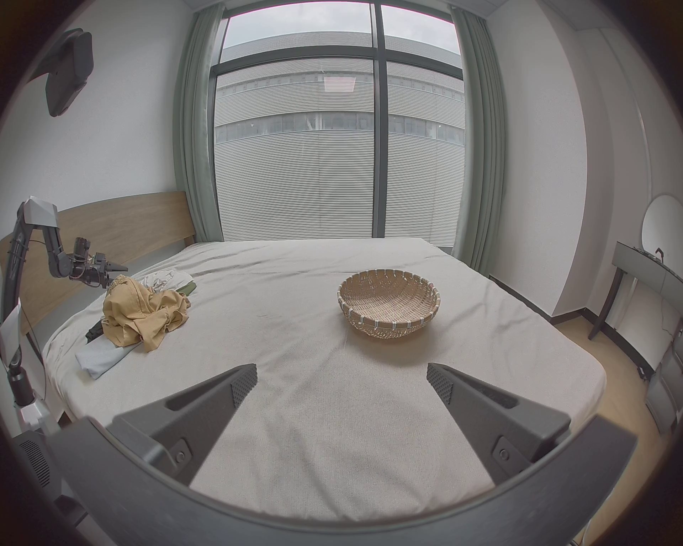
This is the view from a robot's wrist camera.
lens-to-surface at (456,206) distance: 140.2 cm
shallower of the surface at (453,176) and the surface at (416,417): The surface at (416,417)
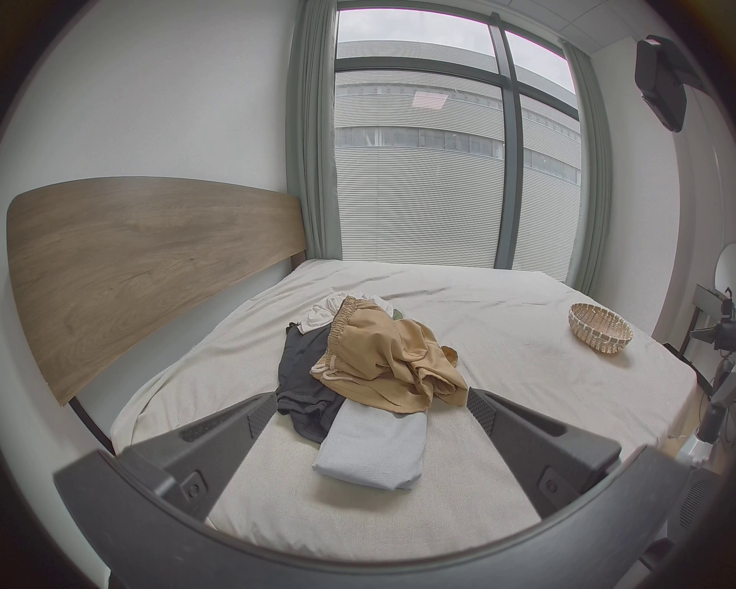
lens-to-surface at (308,443) distance: 25.6 cm
shallower of the surface at (342,248) and the surface at (270,259): The surface at (270,259)
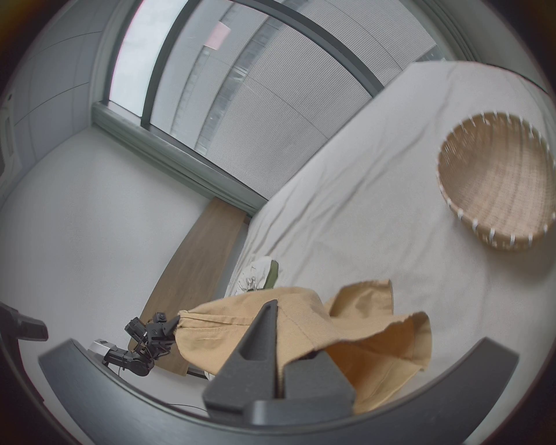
lens-to-surface at (206,249) distance: 115.5 cm
shallower of the surface at (292,123) and the surface at (353,151): The surface at (353,151)
